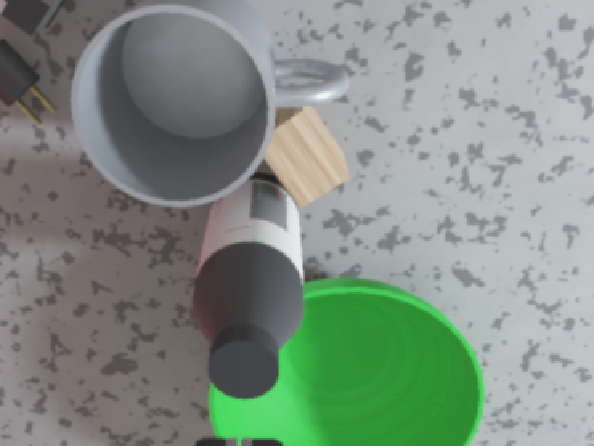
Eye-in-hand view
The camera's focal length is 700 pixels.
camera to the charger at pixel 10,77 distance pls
about 39.1 cm

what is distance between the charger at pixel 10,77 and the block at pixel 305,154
about 17.3 cm

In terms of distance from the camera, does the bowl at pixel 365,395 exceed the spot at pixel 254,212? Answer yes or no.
yes

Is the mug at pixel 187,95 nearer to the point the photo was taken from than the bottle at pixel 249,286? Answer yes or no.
no

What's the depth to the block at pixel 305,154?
about 38.4 cm

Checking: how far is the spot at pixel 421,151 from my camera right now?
about 43.4 cm

